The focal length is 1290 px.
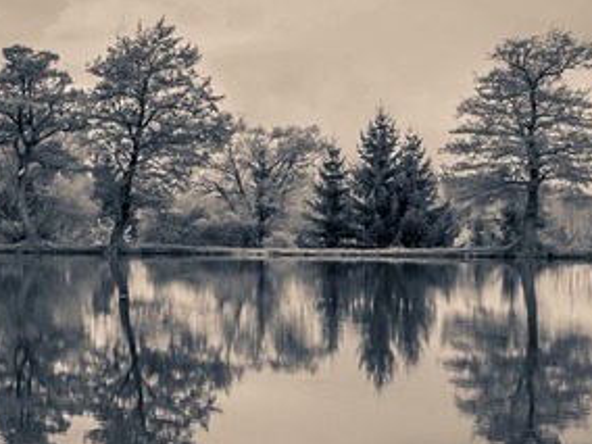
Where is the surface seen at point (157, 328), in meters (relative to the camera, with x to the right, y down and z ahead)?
(-1.91, 1.46, 17.65)

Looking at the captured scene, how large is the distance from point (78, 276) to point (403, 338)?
61.7 feet

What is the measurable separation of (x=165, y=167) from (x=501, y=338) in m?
42.2

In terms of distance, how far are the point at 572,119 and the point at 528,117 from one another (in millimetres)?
1808

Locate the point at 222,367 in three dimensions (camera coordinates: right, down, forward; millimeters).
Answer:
(-771, 1506, 13281)

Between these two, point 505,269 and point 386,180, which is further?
point 386,180

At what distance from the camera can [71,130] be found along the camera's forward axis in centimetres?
5552

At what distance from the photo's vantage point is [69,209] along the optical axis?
6361 centimetres

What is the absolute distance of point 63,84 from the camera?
181 feet

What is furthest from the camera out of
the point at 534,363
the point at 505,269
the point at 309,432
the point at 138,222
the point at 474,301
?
the point at 138,222

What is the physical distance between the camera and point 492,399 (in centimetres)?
1080

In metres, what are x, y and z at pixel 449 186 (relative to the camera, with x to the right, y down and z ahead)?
(6.65, -1.54, 56.49)

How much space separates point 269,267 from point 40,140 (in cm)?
1841

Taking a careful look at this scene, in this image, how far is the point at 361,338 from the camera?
54.4ft

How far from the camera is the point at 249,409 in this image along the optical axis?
10396mm

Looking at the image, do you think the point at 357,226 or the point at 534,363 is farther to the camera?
the point at 357,226

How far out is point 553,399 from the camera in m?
10.8

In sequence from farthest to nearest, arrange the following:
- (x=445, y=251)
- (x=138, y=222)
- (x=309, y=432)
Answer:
(x=138, y=222) > (x=445, y=251) > (x=309, y=432)

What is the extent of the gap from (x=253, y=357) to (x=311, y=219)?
4469cm

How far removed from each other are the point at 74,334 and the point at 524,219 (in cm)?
4084

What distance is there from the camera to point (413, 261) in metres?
49.5

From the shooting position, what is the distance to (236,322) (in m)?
19.1

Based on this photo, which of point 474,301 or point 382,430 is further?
point 474,301
